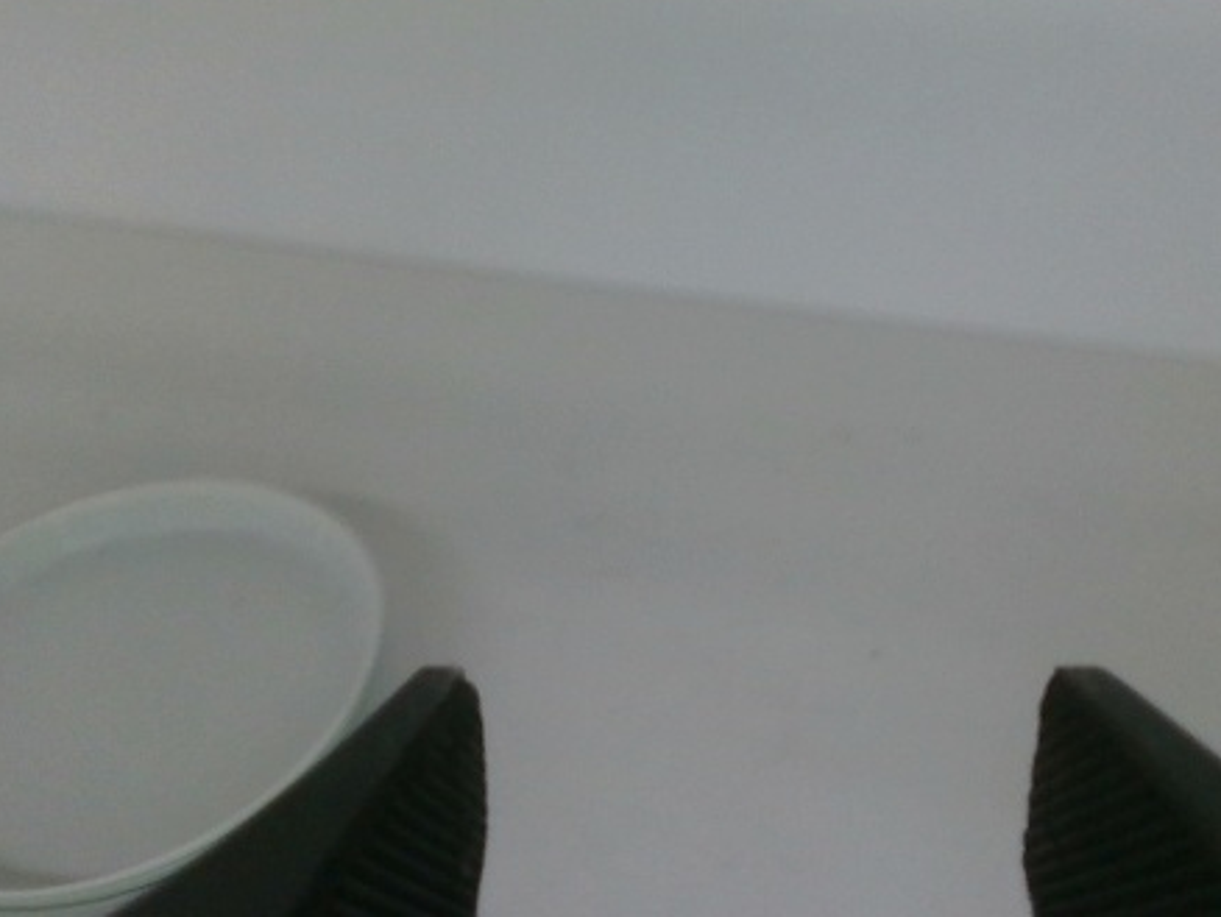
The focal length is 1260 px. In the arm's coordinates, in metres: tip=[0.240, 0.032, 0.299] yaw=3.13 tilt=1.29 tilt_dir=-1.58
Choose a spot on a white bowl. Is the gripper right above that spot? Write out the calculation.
White bowl: pixel (112, 681)
Spot straight below the gripper: below the image
Gap right in the image ≈ -0.239 m
Gap up in the image ≈ 0.254 m
Image right, in the arm's axes = (cos(yaw), sin(yaw)) = (cos(3.13), sin(3.13)) = (-1.000, 0.012)
Image up, in the arm's axes = (-sin(yaw), cos(yaw)) = (-0.012, -1.000)
Move = gap right · image right + gap up · image up = -0.239 · (-1.000, 0.012) + 0.254 · (-0.012, -1.000) = (0.236, -0.257) m
New position = tip + move = (0.240, 0.032) + (0.236, -0.257) = (0.476, -0.225) m
Length of the move = √(0.236² + (-0.257)²) = 0.349 m
Lined up (within 0.02 m)? 0.349 ≥ 0.02, so no
